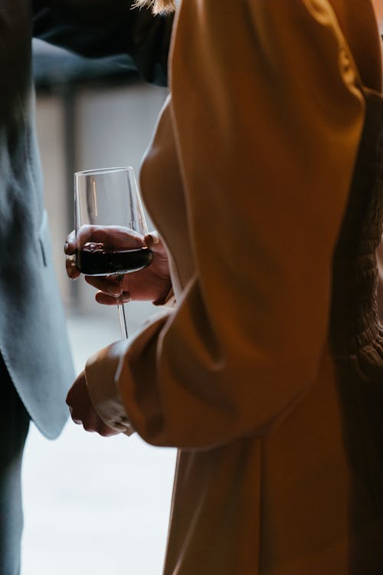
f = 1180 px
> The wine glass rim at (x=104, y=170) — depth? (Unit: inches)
53.4in
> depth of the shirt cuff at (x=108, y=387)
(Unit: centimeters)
115.8cm
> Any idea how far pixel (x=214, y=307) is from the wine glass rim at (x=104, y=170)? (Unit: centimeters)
36.3cm
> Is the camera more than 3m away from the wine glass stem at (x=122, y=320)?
no
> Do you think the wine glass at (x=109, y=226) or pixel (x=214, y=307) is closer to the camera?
pixel (x=214, y=307)
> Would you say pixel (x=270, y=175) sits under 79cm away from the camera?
no
